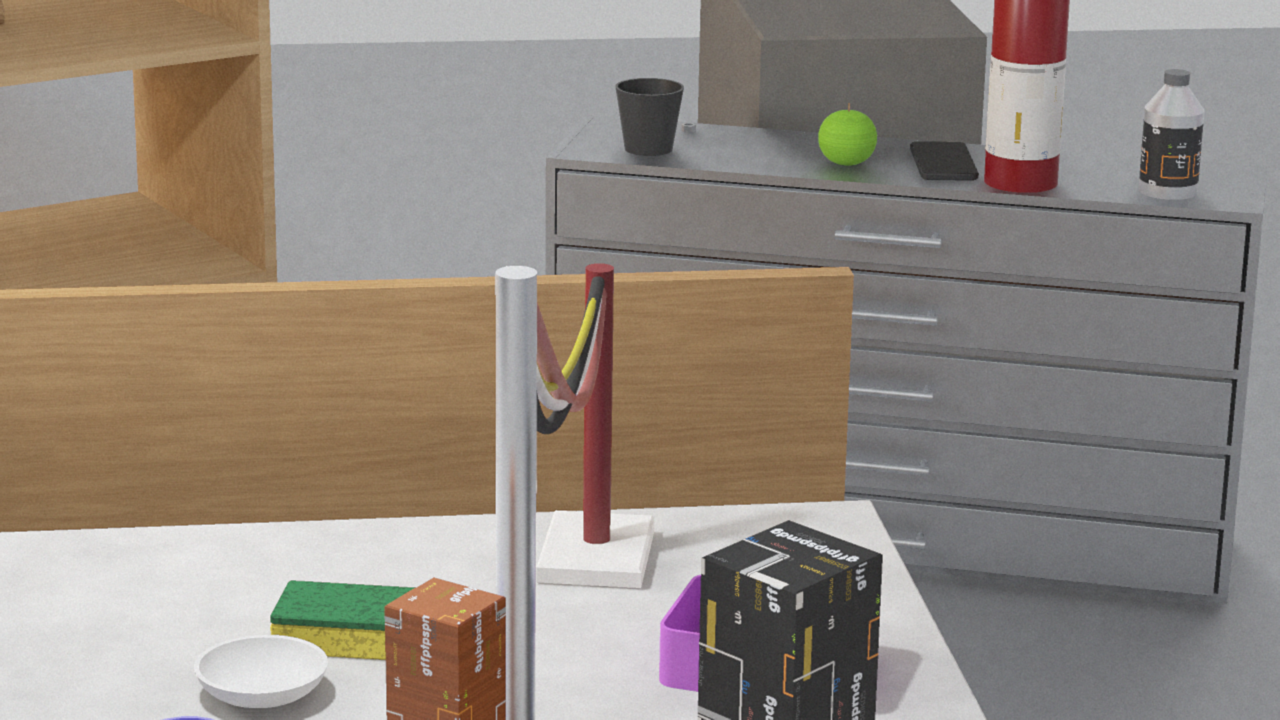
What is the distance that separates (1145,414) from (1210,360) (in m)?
0.103

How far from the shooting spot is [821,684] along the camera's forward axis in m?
1.538

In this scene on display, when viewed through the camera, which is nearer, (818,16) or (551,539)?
(551,539)

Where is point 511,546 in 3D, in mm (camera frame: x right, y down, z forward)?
(-68, 99, 1570)

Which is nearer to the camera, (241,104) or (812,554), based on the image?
(812,554)

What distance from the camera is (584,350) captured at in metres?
1.859

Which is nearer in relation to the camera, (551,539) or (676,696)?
(676,696)

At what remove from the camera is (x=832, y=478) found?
89.55 inches

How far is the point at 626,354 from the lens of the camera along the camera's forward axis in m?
2.217

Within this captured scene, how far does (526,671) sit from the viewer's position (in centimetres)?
159.7

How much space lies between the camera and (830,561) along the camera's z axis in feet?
5.049

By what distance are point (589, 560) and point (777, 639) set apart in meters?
0.478

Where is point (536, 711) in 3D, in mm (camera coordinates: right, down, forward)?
(-63, 215, 1807)

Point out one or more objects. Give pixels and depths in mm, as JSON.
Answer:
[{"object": "sponge", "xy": [336, 616], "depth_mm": 1868}]

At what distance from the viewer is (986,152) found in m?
3.521

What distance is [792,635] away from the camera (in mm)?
1511

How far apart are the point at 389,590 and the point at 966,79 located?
2020mm
